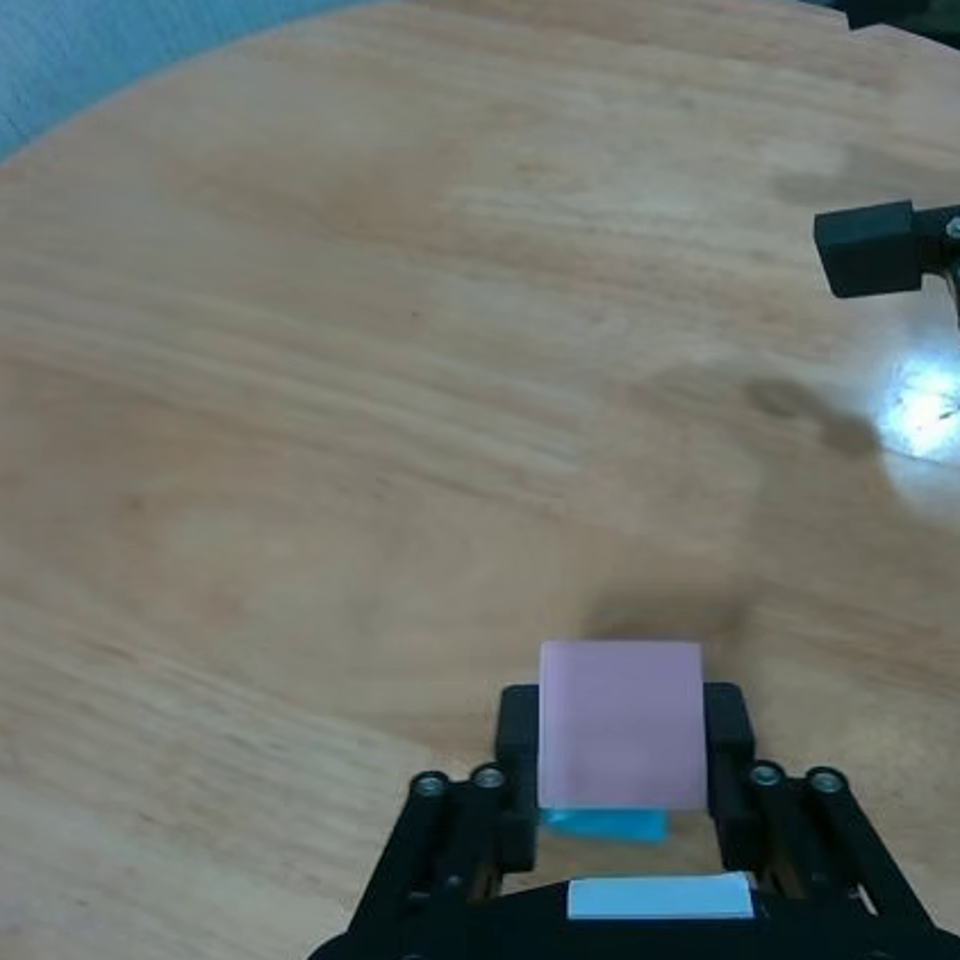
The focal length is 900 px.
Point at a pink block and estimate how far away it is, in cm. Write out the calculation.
Pixel: (624, 733)
Edges: (540, 725), (704, 725)
Span in the image = 704 - 540 = 164 px
Physical span ≈ 3.0 cm
Distance = focal length · physical span / span in the image = 900 · 3.0 / 164 = 16.5 cm
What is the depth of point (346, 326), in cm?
30.8
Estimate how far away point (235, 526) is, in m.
0.283
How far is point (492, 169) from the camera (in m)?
0.330
